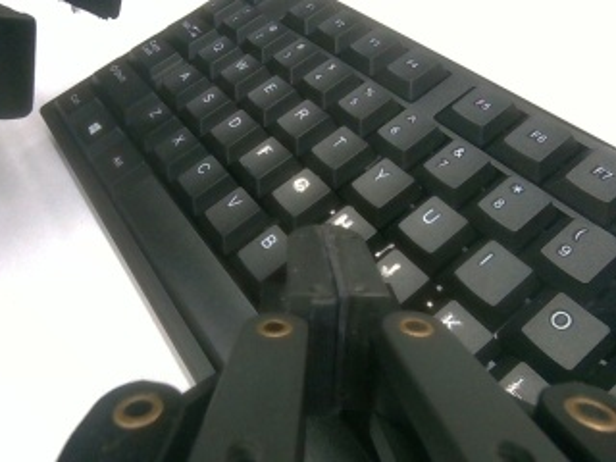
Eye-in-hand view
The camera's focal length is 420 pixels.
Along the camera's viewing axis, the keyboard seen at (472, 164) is 0.12 m out.
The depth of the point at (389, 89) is 0.15 m.
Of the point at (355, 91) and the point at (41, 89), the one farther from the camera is the point at (41, 89).
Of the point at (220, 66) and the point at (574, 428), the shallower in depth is the point at (574, 428).
